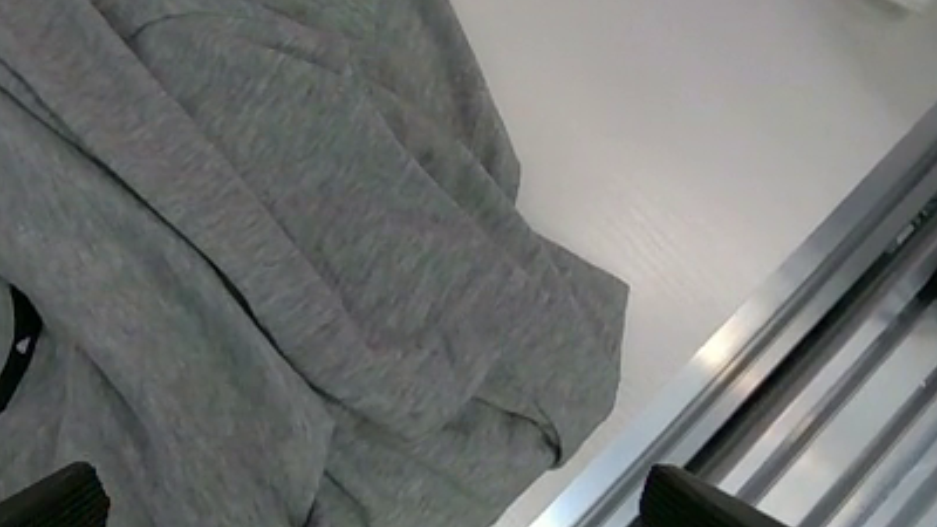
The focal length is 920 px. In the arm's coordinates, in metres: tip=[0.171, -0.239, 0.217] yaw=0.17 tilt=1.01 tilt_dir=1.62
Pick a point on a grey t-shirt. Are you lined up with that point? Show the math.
Grey t-shirt: at (223, 141)
Where the gripper would land if lowered vertically: (291, 493)
Error right in the image ≈ -0.024 m
Error up in the image ≈ 0.118 m
Image right, in the arm's axes = (cos(yaw), sin(yaw)) = (cos(0.17), sin(0.17)) = (0.986, 0.169)
Image up, in the arm's axes = (-sin(yaw), cos(yaw)) = (-0.169, 0.986)
Move = error right · image right + error up · image up = -0.024 · (0.986, 0.169) + 0.118 · (-0.169, 0.986) = (-0.044, 0.112) m
Goal = tip + move = (0.171, -0.239) + (-0.044, 0.112) = (0.127, -0.127) m
Length of the move = √((-0.044)² + 0.112²) = 0.120 m
Lined up (within 0.02 m)? 0.120 ≥ 0.02, so no
